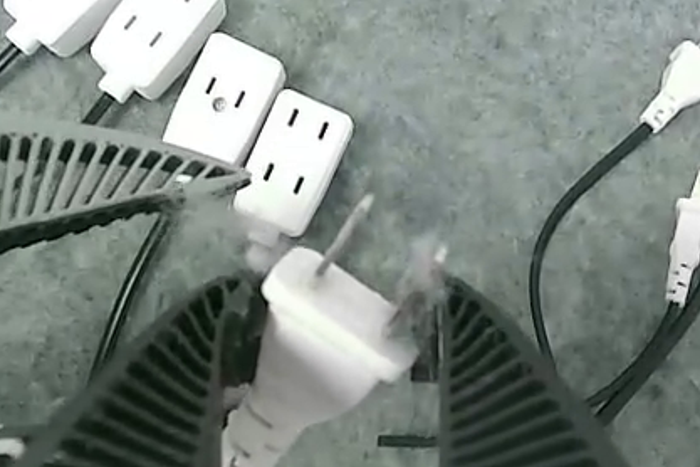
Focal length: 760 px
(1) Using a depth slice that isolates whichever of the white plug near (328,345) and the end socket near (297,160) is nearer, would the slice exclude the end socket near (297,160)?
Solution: Yes.
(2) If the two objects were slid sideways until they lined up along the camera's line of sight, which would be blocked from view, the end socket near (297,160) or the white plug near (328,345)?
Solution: The end socket.
